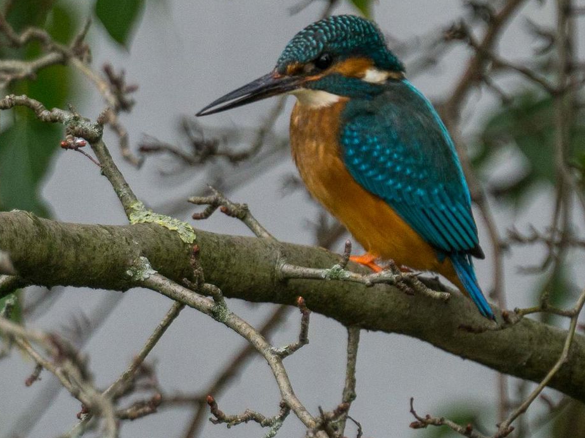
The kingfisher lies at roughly 69.1 centimetres from the camera.
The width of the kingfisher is 6.1 centimetres.
